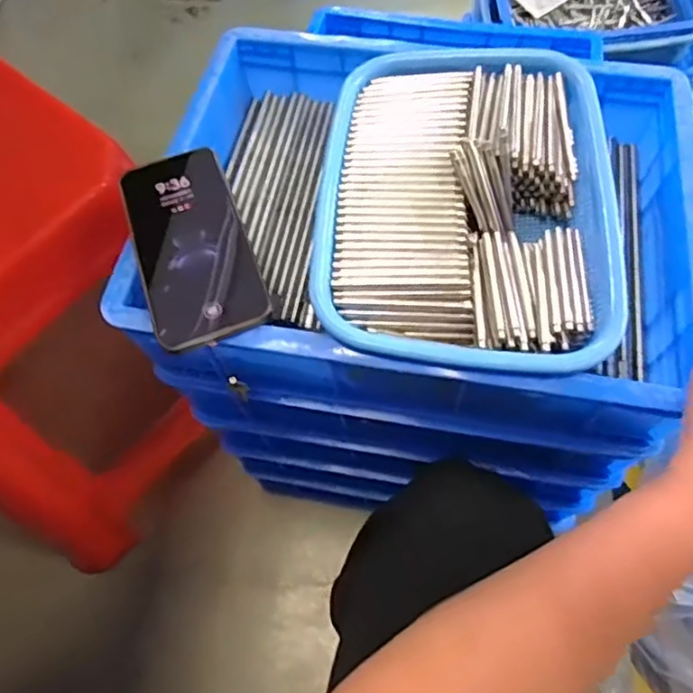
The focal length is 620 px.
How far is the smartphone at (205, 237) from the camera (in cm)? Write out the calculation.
Edges: (164, 158), (218, 341)
True size parallel to the image plane ≈ 13.5 cm
Apparent size = sqrt((218 - 164)^2 + (341 - 158)^2) = 191 px
Depth = focal length * true size / apparent size = 620 * 13.5 / 191 = 43.8 cm
